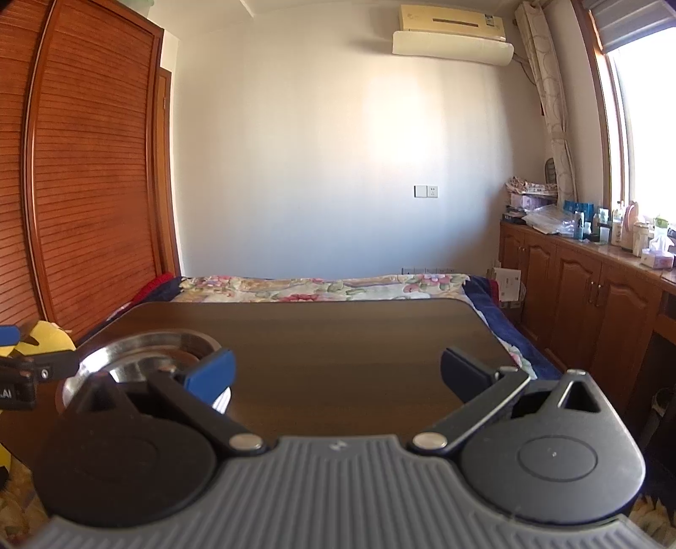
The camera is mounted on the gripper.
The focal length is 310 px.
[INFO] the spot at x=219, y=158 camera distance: 205 centimeters.
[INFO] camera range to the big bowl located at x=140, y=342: 28 centimeters.
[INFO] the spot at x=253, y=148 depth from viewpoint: 202 centimeters.
